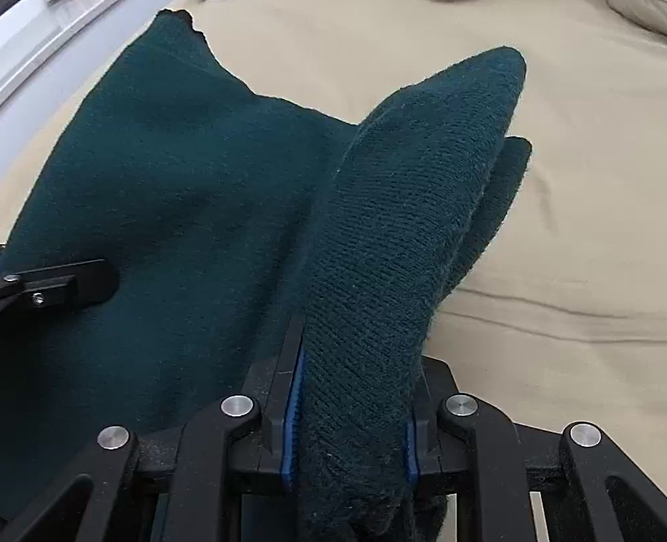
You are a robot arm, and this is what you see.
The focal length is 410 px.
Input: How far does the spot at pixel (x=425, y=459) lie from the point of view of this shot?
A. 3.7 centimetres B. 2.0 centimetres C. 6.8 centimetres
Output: C. 6.8 centimetres
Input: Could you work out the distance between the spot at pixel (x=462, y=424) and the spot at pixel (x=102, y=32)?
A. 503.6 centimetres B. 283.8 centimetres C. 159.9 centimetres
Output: C. 159.9 centimetres
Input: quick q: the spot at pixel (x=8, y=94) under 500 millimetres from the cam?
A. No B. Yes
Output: A. No
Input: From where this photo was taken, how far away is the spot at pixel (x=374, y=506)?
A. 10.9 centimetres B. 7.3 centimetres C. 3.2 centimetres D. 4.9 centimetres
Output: B. 7.3 centimetres
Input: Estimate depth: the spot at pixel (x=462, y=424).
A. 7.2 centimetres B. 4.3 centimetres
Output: A. 7.2 centimetres
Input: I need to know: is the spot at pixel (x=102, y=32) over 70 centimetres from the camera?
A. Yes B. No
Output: A. Yes
